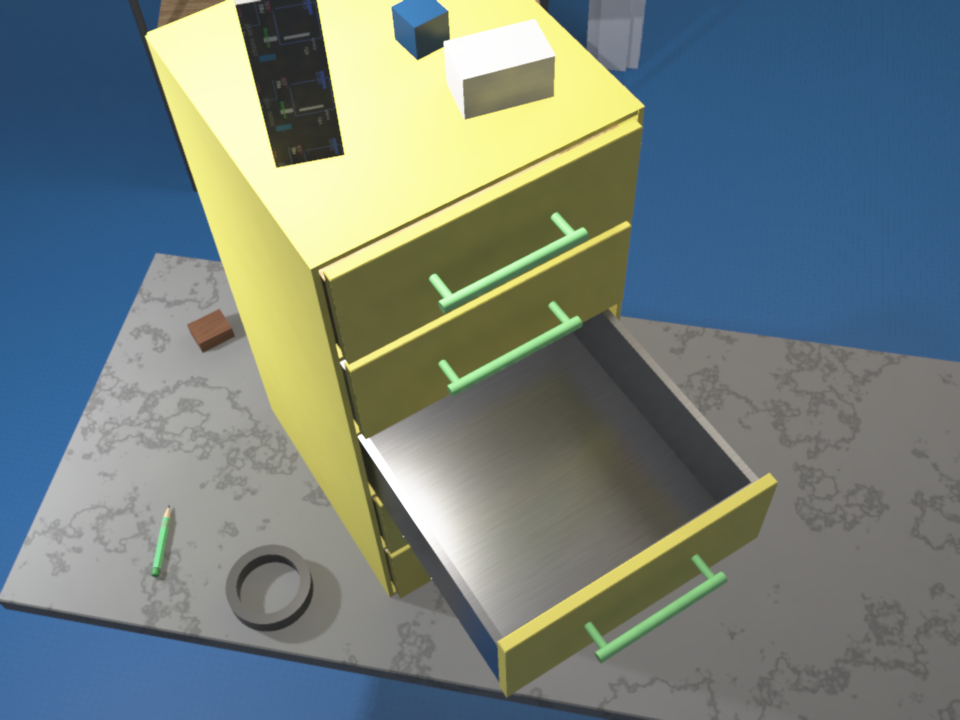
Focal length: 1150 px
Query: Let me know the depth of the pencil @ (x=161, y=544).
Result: 141.9 centimeters
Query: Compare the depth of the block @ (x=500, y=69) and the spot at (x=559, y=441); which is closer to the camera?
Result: the block @ (x=500, y=69)
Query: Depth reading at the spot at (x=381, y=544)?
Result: 126.5 centimeters
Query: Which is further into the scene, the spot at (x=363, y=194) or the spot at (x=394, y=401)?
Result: the spot at (x=394, y=401)
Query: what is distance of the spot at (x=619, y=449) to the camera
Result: 119.2 centimeters
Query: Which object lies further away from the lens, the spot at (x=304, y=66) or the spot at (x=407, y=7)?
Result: the spot at (x=407, y=7)
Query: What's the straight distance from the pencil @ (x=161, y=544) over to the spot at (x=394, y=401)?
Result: 52.5 centimeters
